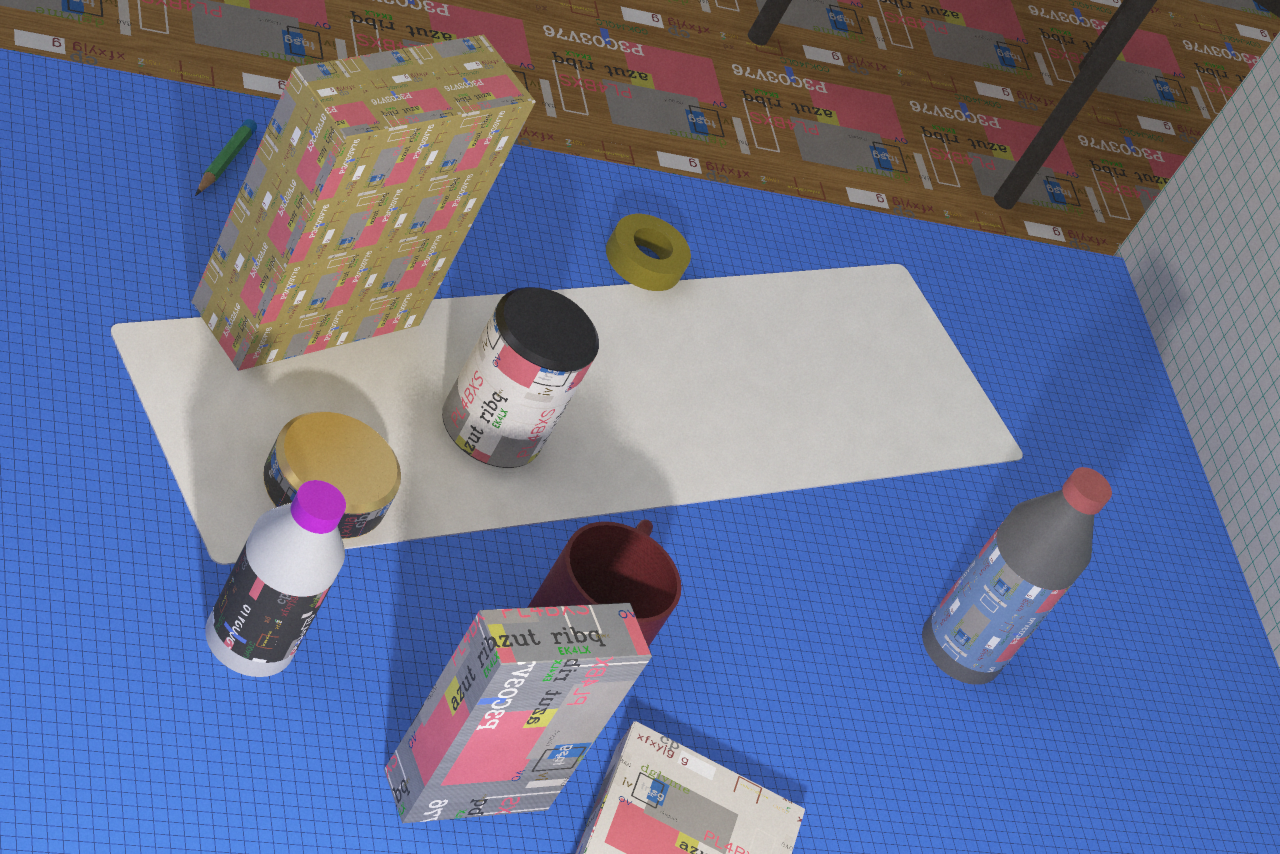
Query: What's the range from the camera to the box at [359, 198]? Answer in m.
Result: Approx. 1.85 meters.
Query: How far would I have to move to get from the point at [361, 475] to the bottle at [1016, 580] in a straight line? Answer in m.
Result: Approx. 0.45 meters.
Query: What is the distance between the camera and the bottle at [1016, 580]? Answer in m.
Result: Approx. 1.95 meters.
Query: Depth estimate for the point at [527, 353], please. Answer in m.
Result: Approx. 1.89 meters.
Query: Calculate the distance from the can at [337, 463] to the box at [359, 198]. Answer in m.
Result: Approx. 0.17 meters.
